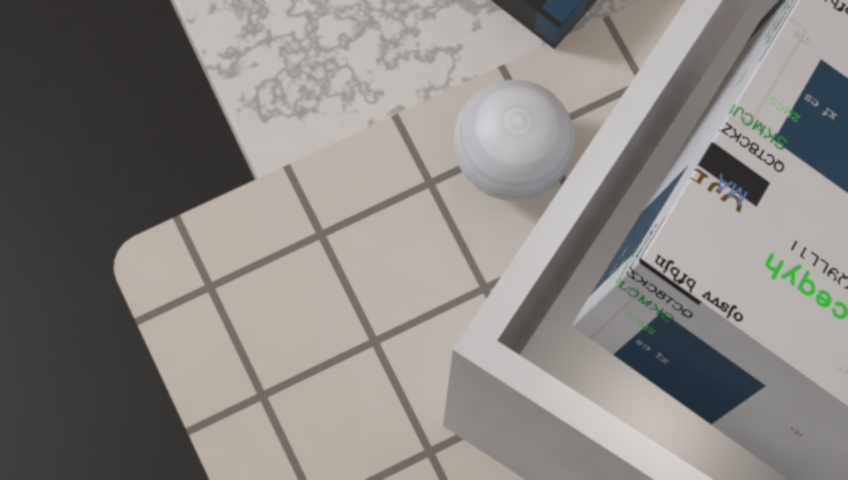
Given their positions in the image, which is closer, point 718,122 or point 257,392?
point 718,122

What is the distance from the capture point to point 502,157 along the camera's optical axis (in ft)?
2.697

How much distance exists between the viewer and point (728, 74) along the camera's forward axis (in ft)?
2.440

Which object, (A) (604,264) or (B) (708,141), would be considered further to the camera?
(A) (604,264)

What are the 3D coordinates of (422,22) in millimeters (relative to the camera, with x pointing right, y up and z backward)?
(-1, 108, -895)

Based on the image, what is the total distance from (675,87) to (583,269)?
0.129m

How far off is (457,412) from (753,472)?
148 millimetres

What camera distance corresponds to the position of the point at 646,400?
841 millimetres

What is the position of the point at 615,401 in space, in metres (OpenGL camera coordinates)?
(0.089, -0.075, -0.841)

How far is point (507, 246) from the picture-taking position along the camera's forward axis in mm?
864

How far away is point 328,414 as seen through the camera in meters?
0.841

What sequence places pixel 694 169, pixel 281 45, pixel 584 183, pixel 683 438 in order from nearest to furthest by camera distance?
pixel 694 169 → pixel 584 183 → pixel 683 438 → pixel 281 45

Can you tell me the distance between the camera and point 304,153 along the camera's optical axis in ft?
2.875

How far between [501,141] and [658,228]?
198 mm

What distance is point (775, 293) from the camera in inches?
25.00

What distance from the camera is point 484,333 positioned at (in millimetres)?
678

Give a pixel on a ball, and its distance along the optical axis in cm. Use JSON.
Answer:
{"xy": [514, 140], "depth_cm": 82.0}

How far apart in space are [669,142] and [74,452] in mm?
972
